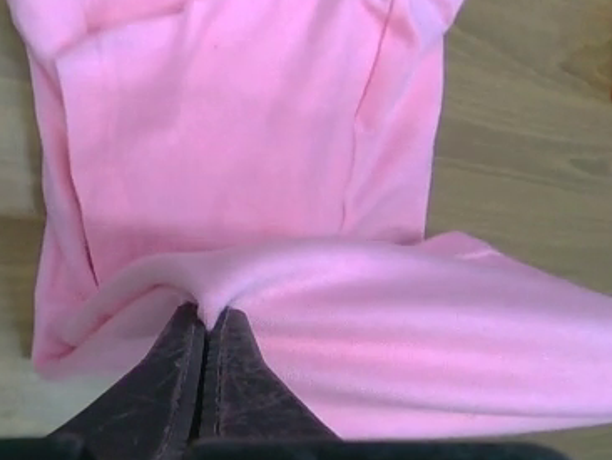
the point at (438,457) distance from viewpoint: 34 mm
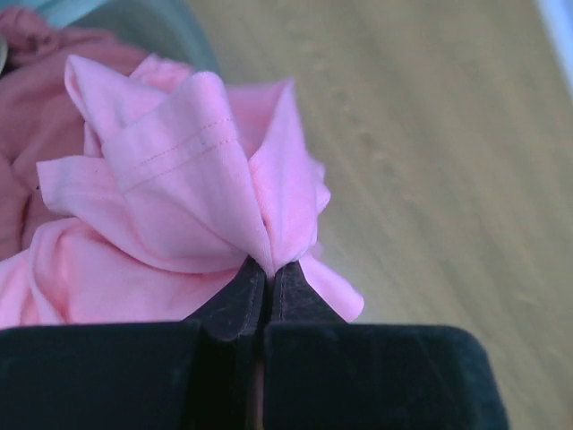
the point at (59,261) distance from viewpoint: 175 mm
